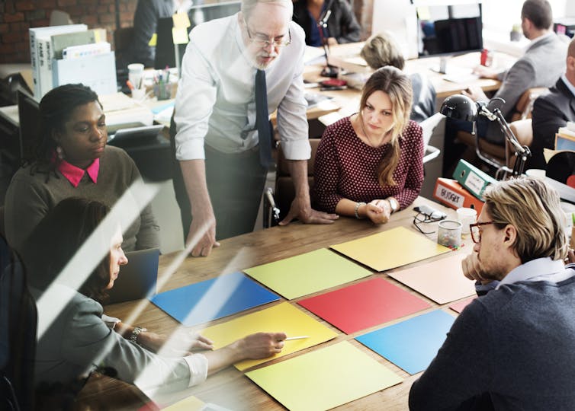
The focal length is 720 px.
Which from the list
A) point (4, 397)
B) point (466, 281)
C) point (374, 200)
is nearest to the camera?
point (4, 397)

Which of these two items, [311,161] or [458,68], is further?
[458,68]

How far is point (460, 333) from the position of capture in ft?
4.50

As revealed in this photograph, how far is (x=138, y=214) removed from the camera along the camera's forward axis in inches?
72.1

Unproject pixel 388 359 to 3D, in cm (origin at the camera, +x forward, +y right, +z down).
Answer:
(164, 23, 35)

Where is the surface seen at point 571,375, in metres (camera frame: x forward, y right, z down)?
(1.34, 0.53, 0.32)

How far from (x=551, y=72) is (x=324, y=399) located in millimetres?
3014

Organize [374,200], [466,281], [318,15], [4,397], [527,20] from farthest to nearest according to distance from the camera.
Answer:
[318,15] → [527,20] → [374,200] → [466,281] → [4,397]

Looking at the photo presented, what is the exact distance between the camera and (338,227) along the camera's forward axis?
2.31 metres

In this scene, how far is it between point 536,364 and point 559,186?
1311 mm

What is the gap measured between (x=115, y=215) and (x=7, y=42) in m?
0.46

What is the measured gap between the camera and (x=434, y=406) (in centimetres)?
142

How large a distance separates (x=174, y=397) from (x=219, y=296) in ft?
1.31

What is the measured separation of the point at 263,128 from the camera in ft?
7.92

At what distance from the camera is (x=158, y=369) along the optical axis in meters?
1.57

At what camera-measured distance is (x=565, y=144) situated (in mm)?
2566

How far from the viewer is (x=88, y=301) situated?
160 centimetres

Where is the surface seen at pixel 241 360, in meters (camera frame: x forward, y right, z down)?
(1.63, -0.10, 0.35)

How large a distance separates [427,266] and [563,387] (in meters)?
0.75

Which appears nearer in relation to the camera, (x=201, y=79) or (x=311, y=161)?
(x=201, y=79)

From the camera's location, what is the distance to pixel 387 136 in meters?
2.52

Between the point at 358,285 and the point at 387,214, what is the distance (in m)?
0.44

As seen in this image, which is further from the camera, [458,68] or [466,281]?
[458,68]
